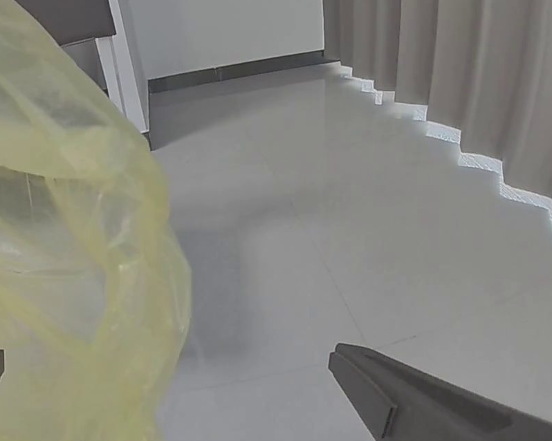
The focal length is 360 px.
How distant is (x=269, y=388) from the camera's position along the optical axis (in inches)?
27.50

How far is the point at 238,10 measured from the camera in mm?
1811

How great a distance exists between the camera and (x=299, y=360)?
74.6 cm

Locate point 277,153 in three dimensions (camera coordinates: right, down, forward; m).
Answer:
(0.009, -0.252, 1.378)

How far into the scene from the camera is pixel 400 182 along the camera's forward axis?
122.3 cm

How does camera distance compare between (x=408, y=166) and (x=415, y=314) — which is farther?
(x=408, y=166)

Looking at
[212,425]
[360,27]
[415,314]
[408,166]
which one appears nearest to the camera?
[212,425]

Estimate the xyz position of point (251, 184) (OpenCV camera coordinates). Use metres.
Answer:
(-0.081, -0.119, 1.223)

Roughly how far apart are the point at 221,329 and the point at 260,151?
78.3cm

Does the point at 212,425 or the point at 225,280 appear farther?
the point at 225,280

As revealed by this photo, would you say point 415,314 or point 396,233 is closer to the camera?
point 415,314

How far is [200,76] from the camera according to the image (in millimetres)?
1978

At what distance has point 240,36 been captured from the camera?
6.263ft

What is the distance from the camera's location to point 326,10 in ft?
6.355

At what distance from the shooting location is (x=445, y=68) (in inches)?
50.64

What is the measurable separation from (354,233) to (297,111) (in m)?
0.833

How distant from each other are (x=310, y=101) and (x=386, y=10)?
0.556 metres

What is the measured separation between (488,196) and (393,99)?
2.217 ft

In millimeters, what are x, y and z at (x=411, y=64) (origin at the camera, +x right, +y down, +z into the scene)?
(604, -632, 1460)

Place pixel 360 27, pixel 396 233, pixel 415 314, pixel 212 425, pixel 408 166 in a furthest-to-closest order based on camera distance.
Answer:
pixel 360 27 → pixel 408 166 → pixel 396 233 → pixel 415 314 → pixel 212 425

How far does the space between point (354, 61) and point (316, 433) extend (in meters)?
1.749

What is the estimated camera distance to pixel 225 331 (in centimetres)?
79.3

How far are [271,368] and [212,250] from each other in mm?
378
